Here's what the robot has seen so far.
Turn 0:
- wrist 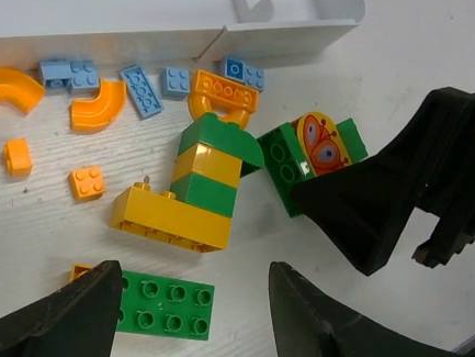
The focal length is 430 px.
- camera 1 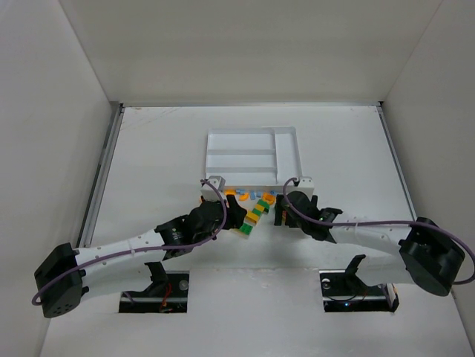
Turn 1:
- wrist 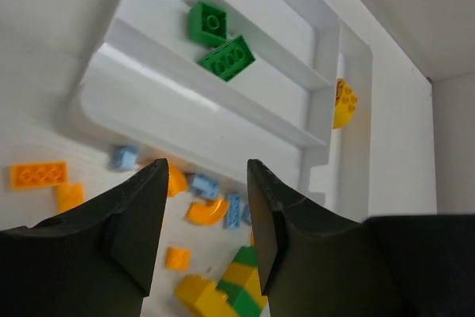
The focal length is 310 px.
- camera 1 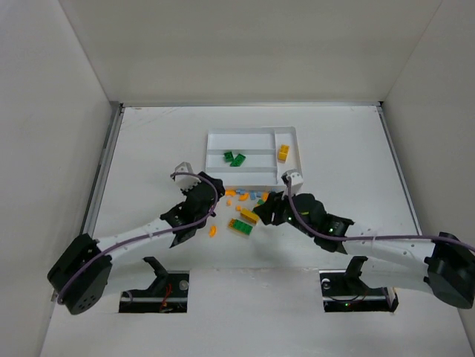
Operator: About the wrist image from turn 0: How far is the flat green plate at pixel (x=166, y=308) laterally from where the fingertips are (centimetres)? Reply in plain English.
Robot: Roughly 2.2 centimeters to the left for the flat green plate at pixel (x=166, y=308).
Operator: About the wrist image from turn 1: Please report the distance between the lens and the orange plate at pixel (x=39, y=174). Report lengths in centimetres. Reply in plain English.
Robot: 19.6 centimeters from the camera.
